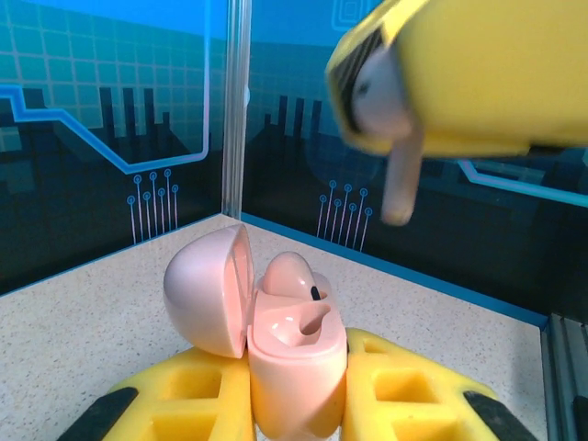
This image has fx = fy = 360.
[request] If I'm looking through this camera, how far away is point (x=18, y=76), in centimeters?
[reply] I'd estimate 49.5 cm.
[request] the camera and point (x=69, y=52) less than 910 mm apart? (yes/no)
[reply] yes
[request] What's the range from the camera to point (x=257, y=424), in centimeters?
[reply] Approximately 7.1 cm.
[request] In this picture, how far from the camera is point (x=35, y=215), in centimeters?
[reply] Roughly 56.1 cm from the viewpoint.
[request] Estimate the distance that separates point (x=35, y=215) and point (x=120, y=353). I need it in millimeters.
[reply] Approximately 283 mm.
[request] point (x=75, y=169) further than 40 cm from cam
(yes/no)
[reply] yes
